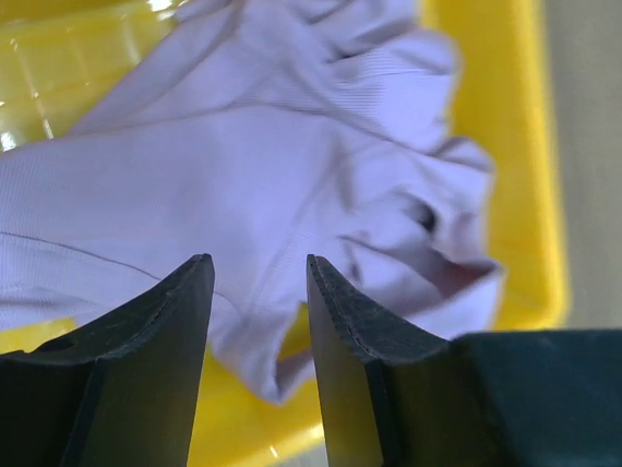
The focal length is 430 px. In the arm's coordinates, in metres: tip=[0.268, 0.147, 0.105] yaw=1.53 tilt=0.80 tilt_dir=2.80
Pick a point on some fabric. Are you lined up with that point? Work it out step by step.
Fabric: at (276, 135)
Where the gripper would land if it went straight down: (220, 229)
Gap right in the image ≈ 0.030 m
Gap up in the image ≈ 0.048 m
Image right, in the arm's axes = (cos(yaw), sin(yaw)) = (cos(1.53), sin(1.53)) = (0.041, 0.999)
Image up, in the arm's axes = (-sin(yaw), cos(yaw)) = (-0.999, 0.041)
Move = gap right × image right + gap up × image up = 0.030 × (0.041, 0.999) + 0.048 × (-0.999, 0.041) = (-0.047, 0.032) m
New position = tip + move = (0.268, 0.147) + (-0.047, 0.032) = (0.221, 0.179) m
Distance to move = √((-0.047)² + 0.032²) = 0.057 m
Lined up (within 0.02 m)? 0.057 ≥ 0.02, so no
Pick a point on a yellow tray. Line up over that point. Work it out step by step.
Yellow tray: at (34, 32)
Where the gripper would land if it went straight down: (220, 229)
Gap right in the image ≈ -0.084 m
Gap up in the image ≈ 0.096 m
Image right, in the arm's axes = (cos(yaw), sin(yaw)) = (cos(1.53), sin(1.53)) = (0.041, 0.999)
Image up, in the arm's axes = (-sin(yaw), cos(yaw)) = (-0.999, 0.041)
Move = gap right × image right + gap up × image up = -0.084 × (0.041, 0.999) + 0.096 × (-0.999, 0.041) = (-0.099, -0.080) m
New position = tip + move = (0.268, 0.147) + (-0.099, -0.080) = (0.169, 0.067) m
Distance to move = √((-0.099)² + (-0.080)²) = 0.127 m
Lined up before the move (within 0.02 m)? 0.127 ≥ 0.02, so no
